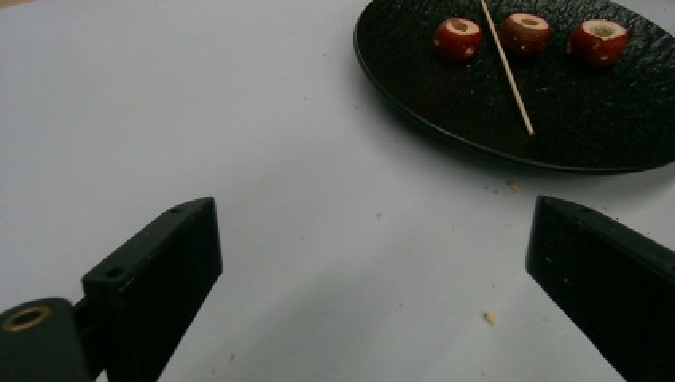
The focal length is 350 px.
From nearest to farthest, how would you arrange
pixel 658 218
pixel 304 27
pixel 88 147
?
1. pixel 658 218
2. pixel 88 147
3. pixel 304 27

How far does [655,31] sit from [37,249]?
37.6 centimetres

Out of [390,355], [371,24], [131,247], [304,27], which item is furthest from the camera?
[304,27]

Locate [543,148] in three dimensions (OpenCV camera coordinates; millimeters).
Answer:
(101, -21, 169)

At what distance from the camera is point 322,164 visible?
182 mm

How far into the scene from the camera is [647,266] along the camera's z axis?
61 millimetres

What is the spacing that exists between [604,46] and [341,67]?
162 millimetres

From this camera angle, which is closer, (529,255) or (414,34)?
(529,255)

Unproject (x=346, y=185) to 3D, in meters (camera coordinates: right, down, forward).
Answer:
(0.004, -0.003, 0.174)

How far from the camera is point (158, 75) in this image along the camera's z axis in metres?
0.226

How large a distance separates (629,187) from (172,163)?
0.238 metres

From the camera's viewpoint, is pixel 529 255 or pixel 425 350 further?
pixel 425 350

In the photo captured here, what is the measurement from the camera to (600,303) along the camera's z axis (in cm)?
7.0

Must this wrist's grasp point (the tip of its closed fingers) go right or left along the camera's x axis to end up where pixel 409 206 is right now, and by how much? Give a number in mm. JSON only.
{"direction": "right", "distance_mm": 25}

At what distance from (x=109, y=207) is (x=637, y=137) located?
265mm

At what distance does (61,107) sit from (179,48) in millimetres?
83

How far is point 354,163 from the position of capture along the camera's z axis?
183 mm

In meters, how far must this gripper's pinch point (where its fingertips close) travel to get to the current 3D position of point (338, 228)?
0.048

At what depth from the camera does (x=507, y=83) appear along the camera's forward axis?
214mm

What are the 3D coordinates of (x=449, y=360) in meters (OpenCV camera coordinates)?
(0.041, 0.062, 0.127)

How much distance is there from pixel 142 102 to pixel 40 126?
0.055 meters

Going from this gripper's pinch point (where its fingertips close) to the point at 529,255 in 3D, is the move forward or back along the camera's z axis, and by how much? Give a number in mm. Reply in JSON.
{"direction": "back", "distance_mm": 22}

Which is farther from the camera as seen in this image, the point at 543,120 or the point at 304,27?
the point at 304,27

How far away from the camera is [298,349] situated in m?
0.128

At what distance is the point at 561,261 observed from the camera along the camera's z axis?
0.081 metres

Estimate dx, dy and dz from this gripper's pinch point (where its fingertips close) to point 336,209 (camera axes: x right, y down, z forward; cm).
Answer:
(-1.0, 0.1, 5.2)

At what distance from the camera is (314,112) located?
20.7 cm
